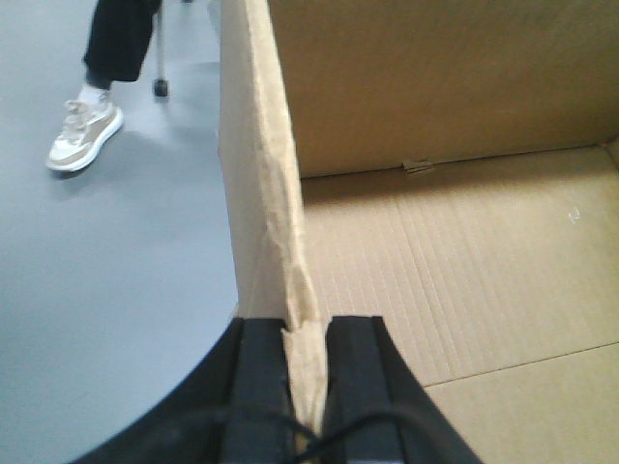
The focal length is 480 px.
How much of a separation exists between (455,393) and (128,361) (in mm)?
901

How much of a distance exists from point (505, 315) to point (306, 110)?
0.192 m

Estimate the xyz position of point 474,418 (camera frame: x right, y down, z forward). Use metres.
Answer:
(0.108, 0.126, 0.301)

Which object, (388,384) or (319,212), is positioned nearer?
(388,384)

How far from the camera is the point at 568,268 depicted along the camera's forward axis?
355 millimetres

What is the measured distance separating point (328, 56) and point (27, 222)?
1.029 m

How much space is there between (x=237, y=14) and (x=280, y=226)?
71 mm

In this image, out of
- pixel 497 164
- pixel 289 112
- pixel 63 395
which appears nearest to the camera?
pixel 289 112

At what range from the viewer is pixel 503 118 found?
0.327 meters

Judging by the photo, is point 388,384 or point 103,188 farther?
point 103,188

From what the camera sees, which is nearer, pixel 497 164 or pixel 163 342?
pixel 497 164

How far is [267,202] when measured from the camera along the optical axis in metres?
0.120

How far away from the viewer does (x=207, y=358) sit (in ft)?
0.309

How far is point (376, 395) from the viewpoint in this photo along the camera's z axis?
0.279 feet

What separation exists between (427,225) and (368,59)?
0.144m

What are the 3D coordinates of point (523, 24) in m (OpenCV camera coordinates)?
(0.116, -0.096, 0.253)

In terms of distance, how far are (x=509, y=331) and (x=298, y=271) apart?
0.881ft

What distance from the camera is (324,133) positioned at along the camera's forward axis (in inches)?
12.05

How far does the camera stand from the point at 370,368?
0.303 feet

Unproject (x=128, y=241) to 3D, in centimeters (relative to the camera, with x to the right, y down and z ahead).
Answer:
(-36.9, 6.5, 106.8)

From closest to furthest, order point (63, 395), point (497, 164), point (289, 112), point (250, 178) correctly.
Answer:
point (250, 178) < point (289, 112) < point (497, 164) < point (63, 395)

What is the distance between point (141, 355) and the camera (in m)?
1.054

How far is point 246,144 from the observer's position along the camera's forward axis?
5.44 inches
